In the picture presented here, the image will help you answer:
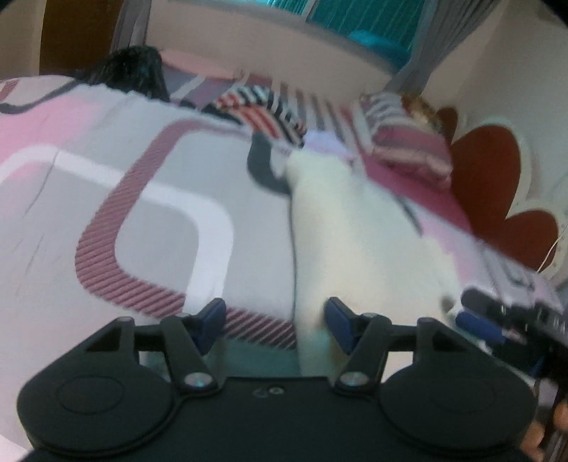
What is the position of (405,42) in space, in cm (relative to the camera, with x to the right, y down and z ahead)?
(91.3, -141.8, 133.1)

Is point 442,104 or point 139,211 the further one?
point 442,104

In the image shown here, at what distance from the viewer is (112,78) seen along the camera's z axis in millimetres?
512

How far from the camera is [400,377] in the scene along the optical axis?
0.056 meters

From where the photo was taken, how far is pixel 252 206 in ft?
0.756

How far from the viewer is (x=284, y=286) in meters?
0.190

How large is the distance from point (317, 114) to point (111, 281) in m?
1.408

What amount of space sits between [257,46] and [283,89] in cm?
36.9

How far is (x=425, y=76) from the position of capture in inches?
54.57

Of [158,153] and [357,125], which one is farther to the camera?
[357,125]

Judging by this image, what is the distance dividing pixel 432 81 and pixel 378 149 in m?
0.968

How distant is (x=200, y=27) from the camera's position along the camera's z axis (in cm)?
124.4

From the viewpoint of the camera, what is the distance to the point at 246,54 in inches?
55.40

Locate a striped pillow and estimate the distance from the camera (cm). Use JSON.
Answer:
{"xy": [408, 141], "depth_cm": 112.6}

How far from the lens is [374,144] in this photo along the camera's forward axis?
1199 millimetres

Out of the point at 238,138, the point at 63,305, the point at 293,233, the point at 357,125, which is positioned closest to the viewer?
the point at 63,305

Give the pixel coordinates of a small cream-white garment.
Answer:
[359, 227]

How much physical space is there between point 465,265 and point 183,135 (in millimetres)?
441

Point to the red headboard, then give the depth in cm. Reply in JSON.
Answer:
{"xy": [497, 177], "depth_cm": 101.9}

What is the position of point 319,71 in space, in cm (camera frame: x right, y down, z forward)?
(27.3, -112.2, 148.9)

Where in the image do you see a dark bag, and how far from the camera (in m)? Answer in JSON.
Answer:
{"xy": [135, 71], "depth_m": 0.536}
